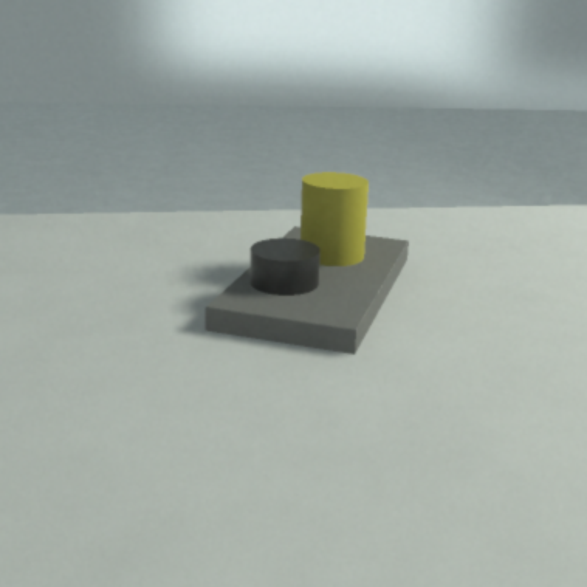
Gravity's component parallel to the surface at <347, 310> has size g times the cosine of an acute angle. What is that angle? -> about 90°
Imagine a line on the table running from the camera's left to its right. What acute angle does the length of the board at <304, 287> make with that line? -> about 72°
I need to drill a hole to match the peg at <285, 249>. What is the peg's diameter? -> about 4.1 centimeters
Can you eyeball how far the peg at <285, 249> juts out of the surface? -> about 2.1 centimeters
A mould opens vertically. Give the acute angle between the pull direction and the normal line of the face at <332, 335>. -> about 89°
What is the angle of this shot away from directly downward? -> about 68°
